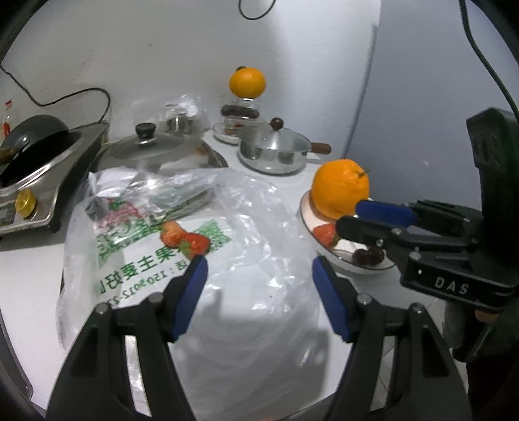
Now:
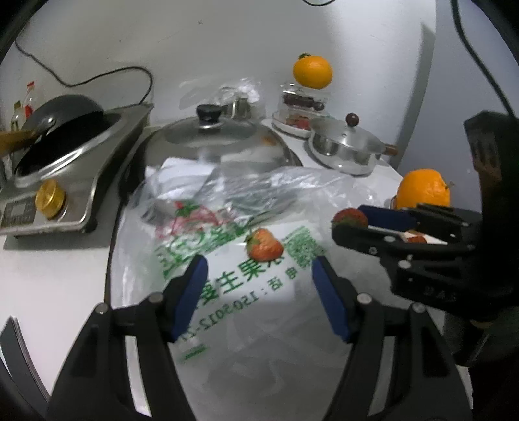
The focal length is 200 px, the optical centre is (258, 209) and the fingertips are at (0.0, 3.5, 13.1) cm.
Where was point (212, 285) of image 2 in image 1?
[135, 265]
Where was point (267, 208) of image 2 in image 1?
[177, 204]
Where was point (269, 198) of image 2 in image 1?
[176, 195]
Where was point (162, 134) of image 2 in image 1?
[110, 151]
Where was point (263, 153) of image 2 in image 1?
[191, 161]
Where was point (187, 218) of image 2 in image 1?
[117, 212]
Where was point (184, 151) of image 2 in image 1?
[126, 163]
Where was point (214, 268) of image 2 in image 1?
[137, 253]
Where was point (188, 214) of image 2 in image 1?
[117, 208]
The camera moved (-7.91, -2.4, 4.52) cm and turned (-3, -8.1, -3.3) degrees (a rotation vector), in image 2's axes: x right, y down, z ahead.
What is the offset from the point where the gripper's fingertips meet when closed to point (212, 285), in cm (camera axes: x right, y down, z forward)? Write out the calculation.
Match in image 1: (135, 265)
Lens distortion: too large to triangulate
Depth ~ 17.9 cm
Right of the camera ~ -4.4 cm
Down from the camera ~ 7.3 cm
Offset = (right, down, depth) - fingertips = (-4.4, 7.3, 17.9) - (0.0, 3.5, 13.1) = (-4.4, 3.8, 4.8) cm
Between the fingers? no
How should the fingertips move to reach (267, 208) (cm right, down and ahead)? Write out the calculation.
Match in image 1: (177, 204)
Lens distortion: too large to triangulate
Depth ~ 20.9 cm
Right of the camera = (x - centre x) * depth / focal length = (267 - 258) * 20.9 / 200 = 0.9 cm
Down from the camera = (y - centre y) * depth / focal length = (208 - 209) * 20.9 / 200 = -0.1 cm
Offset = (right, down, depth) - fingertips = (0.9, -0.1, 20.9) - (0.0, 3.5, 13.1) = (0.9, -3.6, 7.8) cm
Between the fingers? no
